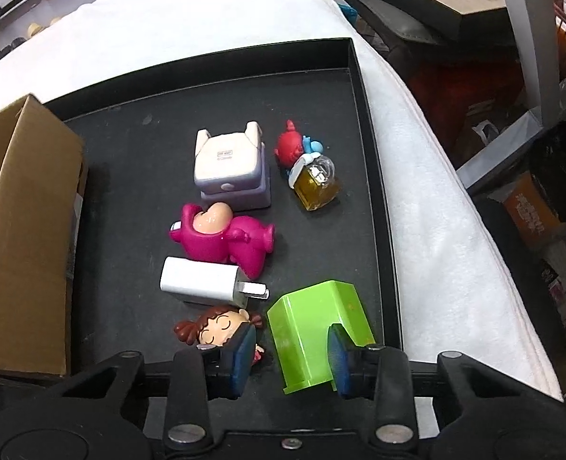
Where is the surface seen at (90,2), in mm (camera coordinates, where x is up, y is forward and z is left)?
(1361, 1543, 1137)

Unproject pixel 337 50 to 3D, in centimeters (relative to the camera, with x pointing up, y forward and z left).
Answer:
(15.7, 27.7, -4.6)

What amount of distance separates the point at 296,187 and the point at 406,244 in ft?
0.27

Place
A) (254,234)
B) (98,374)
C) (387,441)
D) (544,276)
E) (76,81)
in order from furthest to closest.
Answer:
(544,276)
(76,81)
(254,234)
(98,374)
(387,441)

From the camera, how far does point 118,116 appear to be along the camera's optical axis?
1.027ft

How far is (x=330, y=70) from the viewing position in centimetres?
29.4

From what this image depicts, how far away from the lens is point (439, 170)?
0.24 meters

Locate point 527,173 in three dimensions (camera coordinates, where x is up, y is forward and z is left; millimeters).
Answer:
(103, 499, -419)

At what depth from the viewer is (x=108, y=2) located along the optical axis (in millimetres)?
478

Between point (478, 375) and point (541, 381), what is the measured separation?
0.16m

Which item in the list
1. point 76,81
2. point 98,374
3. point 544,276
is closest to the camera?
point 98,374

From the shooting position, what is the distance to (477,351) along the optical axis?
0.19 metres

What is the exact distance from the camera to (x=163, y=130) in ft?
0.96

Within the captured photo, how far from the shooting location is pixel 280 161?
0.810ft

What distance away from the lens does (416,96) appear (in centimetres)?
52.6

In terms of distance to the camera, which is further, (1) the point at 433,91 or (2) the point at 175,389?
(1) the point at 433,91

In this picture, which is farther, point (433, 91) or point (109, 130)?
point (433, 91)

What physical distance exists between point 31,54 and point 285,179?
57.9 centimetres

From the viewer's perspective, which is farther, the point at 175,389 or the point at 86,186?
the point at 86,186

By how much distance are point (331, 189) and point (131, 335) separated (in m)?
0.17

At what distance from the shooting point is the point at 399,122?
260 mm

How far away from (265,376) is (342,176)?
147 mm

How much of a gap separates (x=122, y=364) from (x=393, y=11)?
17.97 inches
